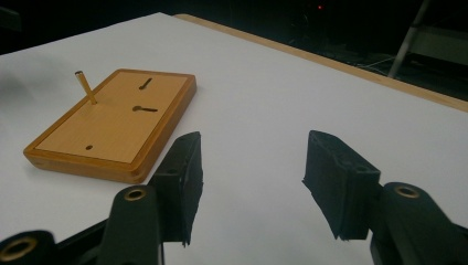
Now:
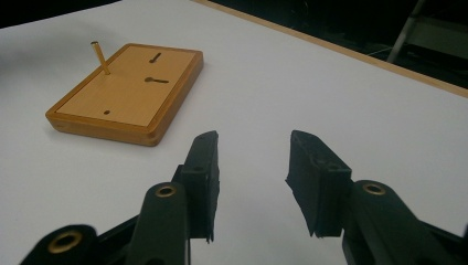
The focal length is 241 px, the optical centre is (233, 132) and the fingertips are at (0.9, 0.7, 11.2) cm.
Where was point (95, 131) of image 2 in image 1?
[76, 169]
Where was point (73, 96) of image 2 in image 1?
[54, 130]
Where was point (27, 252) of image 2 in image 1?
out of view
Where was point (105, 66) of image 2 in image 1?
[91, 96]
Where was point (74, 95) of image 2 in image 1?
[56, 129]
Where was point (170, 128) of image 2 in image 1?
[157, 163]
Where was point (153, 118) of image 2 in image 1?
[138, 153]
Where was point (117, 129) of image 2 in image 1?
[98, 167]
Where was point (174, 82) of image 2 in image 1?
[164, 110]
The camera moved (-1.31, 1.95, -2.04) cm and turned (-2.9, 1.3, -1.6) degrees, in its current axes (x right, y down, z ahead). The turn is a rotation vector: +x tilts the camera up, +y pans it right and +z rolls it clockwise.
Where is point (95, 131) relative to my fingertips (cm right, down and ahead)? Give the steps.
In image 1: (76, 169)
Lens distortion: small
Corrected for the turn = (76, 169) rotated by (2.9, -1.3, 1.6) degrees = (68, 153)
Shift in x = 68 − 95 = -27 px
Pixels from centre = 68 − 233 = -165 px
Depth = (focal length × move right − pixels from centre × move ahead) ÷ shift = (241 × (-1.31) − (-165) × (-2.04)) ÷ (-27) = (-315.71 − 336.6) ÷ (-27) = -652.31 ÷ (-27) = 24.2 cm
Right of the camera ≈ -14.0 cm
Down from the camera ≈ 0.0 cm
Offset = (right, down, depth) − fingertips = (-14.0, 0.0, 24.2) − (0.9, 0.7, 11.2) = (-14.9, -0.7, 13.0) cm
Would the fingertips close on that exact spot? no
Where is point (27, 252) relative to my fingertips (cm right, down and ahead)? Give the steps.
In image 1: out of view, so can't triangulate
Estimated depth ≈ 17.0 cm
Right of the camera ≈ -14.7 cm
Down from the camera ≈ 8.5 cm
Offset = (right, down, depth) − fingertips = (-14.7, 8.5, 17.0) − (0.9, 0.7, 11.2) = (-15.6, 7.8, 5.8) cm
Would the fingertips close on that exact spot? no
